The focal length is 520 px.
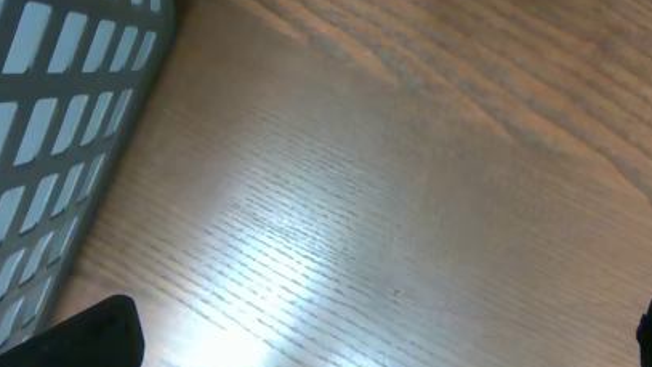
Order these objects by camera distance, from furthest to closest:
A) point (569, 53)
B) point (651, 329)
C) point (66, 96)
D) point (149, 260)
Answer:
point (149, 260) → point (569, 53) → point (66, 96) → point (651, 329)

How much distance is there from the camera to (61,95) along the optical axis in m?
0.205

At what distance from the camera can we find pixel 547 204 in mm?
295

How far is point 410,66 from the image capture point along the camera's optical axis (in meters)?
0.293

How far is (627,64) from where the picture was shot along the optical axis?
0.274 m

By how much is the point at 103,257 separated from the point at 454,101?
0.769 feet

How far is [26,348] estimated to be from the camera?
82mm

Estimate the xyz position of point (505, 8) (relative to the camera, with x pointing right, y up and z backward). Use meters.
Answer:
(0.102, 0.099, -0.279)

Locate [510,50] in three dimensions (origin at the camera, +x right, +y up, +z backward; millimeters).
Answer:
(105, 76, -282)

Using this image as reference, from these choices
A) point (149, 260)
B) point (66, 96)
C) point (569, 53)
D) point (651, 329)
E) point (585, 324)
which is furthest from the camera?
point (149, 260)

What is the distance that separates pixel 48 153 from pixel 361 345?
0.669ft

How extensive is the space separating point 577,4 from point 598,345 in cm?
20.3

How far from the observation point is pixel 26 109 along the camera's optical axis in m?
0.188

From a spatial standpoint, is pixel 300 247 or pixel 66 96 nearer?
pixel 66 96

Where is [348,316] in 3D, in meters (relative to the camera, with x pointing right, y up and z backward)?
(0.015, -0.081, -0.325)

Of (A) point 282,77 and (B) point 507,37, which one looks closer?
(B) point 507,37

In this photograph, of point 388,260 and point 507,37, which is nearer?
point 507,37

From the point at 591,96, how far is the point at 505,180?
6.9 cm

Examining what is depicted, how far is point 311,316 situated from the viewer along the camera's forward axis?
0.329m

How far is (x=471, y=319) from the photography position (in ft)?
1.030

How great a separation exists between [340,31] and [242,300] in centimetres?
17.3

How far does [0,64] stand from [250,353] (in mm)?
230

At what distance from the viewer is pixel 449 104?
29.3cm
